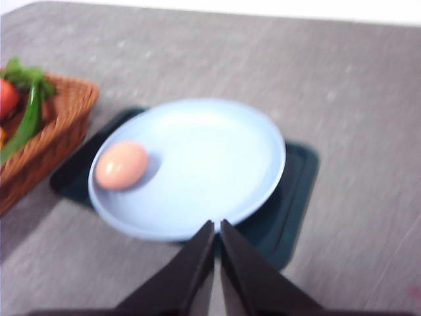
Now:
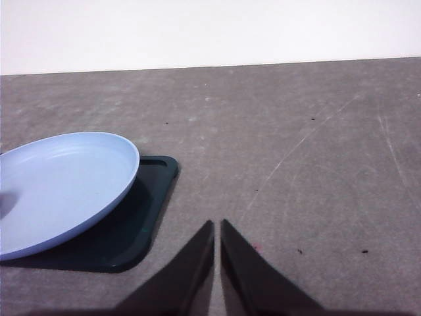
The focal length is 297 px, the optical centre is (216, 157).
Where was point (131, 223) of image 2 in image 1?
[271, 222]
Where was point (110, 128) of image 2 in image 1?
[239, 92]
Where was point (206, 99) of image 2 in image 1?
[348, 69]
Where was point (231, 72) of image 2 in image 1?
[379, 33]
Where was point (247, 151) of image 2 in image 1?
[402, 154]
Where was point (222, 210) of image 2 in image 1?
[373, 231]
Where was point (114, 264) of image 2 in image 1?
hidden
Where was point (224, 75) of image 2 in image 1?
[369, 36]
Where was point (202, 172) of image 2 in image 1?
[347, 173]
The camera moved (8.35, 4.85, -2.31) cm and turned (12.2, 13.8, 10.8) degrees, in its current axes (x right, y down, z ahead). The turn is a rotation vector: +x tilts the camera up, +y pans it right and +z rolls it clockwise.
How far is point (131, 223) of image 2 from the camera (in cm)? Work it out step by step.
Match in image 1: (271, 222)
Lens distortion: small
Without the rotation = (271, 222) rotated by (-12.2, -13.8, -10.8) degrees = (218, 285)
Shift in x = 218 - 131 = 87 px
Pixels from centre = 218 - 216 = 2 px
Depth = (focal length * move right - pixels from centre * move ahead) / shift = (297 * 8.35 - 2 * (-2.31)) / 87 = (2479.95 - (-4.62)) / 87 = 2484.57 / 87 = 28.6 cm
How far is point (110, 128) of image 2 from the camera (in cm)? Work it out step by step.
Match in image 1: (239, 92)
Lens distortion: small
Without the rotation = (239, 92) rotated by (-12.2, -13.8, -10.8) degrees = (161, 159)
Shift in x = 161 - 110 = 51 px
Pixels from centre = 161 - 216 = -55 px
Depth = (focal length * move right - pixels from centre * move ahead) / shift = (297 * 8.35 - (-55) * (-2.31)) / 51 = (2479.95 - 127.05) / 51 = 2352.9 / 51 = 46.1 cm
